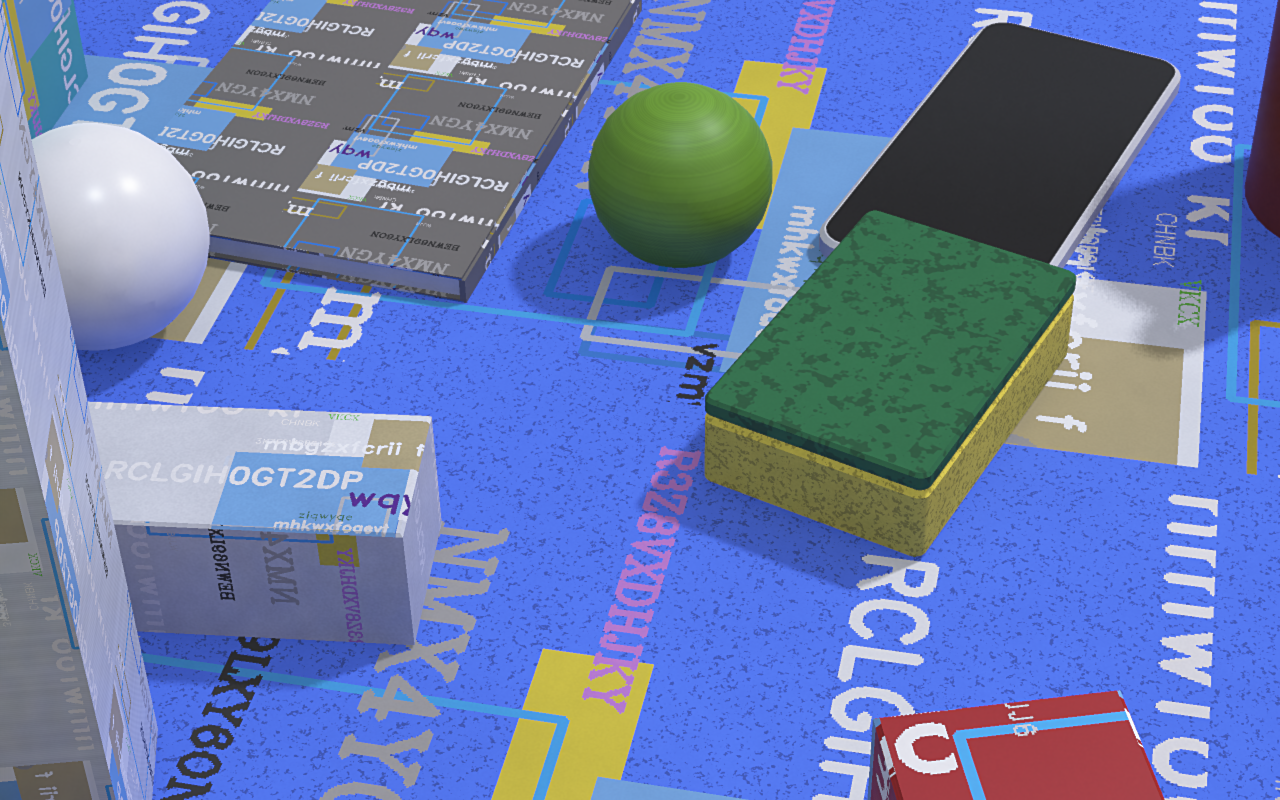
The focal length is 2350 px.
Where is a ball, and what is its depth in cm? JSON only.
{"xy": [680, 175], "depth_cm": 69.3}
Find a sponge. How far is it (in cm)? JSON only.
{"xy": [889, 381], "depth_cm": 63.8}
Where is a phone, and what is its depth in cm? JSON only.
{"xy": [1016, 143], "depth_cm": 76.8}
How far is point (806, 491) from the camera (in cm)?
63.4
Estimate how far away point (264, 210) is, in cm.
74.3
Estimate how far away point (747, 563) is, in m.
0.629
